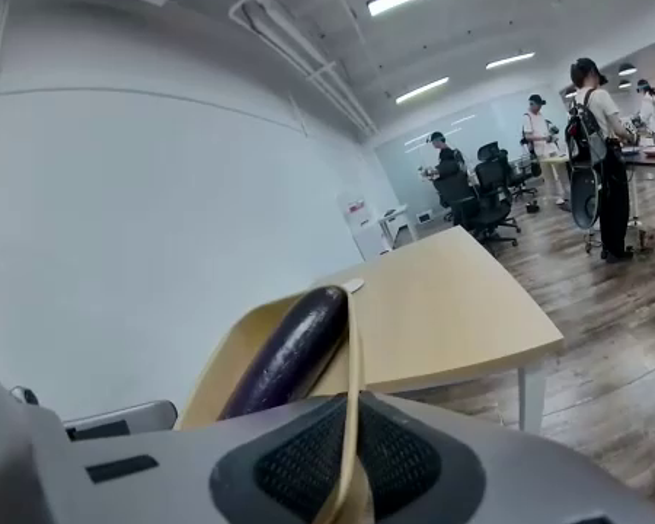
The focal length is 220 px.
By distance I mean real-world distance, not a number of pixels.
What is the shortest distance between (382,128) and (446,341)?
530.9 cm

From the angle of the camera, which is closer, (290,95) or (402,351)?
(402,351)

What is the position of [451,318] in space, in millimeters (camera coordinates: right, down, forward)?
(282, 126, 440)

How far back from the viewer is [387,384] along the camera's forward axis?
372 mm

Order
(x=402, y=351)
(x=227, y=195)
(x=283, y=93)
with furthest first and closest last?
(x=283, y=93) > (x=227, y=195) > (x=402, y=351)

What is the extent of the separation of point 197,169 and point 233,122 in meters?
0.59

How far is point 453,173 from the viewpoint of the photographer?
2.18m

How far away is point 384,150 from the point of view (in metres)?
4.69

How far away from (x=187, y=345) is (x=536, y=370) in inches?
38.63

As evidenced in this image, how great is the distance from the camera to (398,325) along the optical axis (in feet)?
1.74

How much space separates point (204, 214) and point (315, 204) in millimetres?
1114

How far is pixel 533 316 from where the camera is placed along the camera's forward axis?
0.30 meters

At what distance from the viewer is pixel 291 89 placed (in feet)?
8.23

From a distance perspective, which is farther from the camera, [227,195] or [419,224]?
[419,224]

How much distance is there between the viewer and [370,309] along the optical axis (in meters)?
0.70

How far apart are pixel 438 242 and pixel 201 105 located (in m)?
1.57

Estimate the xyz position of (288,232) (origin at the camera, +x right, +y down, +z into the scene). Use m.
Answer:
(-0.258, -0.199, 1.472)

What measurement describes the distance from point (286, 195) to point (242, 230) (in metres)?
0.58

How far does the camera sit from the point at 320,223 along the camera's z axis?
6.243 feet

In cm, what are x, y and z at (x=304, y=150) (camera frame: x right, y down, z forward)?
(-24.6, -113.4, 215.7)

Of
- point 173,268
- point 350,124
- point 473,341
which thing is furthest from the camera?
point 350,124

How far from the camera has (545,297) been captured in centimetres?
107.7

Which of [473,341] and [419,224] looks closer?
[473,341]
